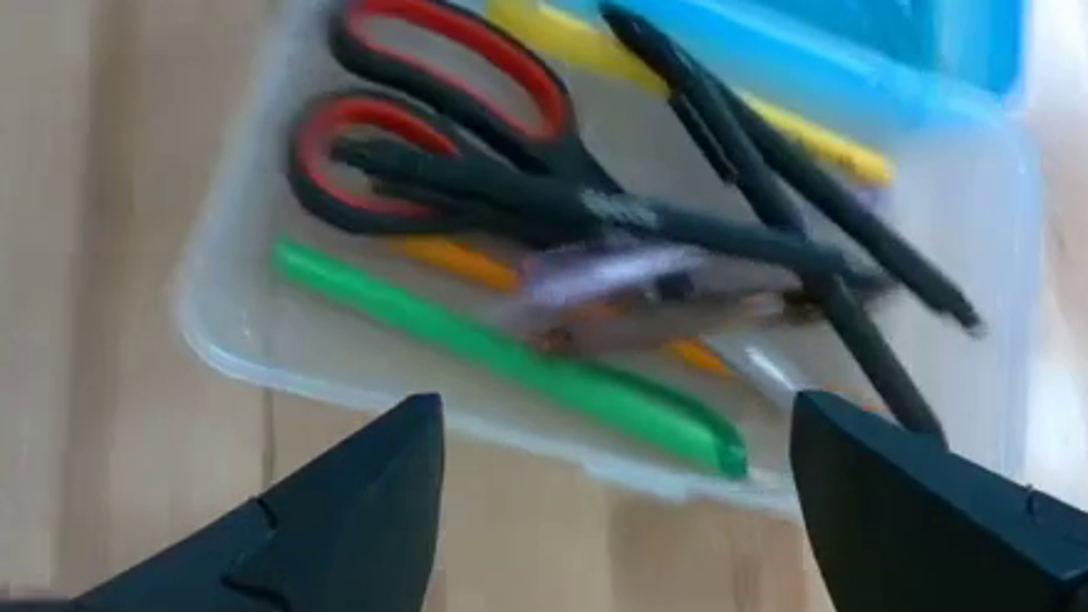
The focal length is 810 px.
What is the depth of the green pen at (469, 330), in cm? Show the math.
Real span ≈ 13.7 cm
Edges: (276, 244), (748, 456)
Apparent span = √((748 − 276)² + (456 − 244)²) = 517 px
Depth = focal length × real span / apparent span = 810 × 13.7 / 517 = 21.5 cm
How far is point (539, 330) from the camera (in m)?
0.206
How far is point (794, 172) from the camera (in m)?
0.233
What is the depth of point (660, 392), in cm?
21.9
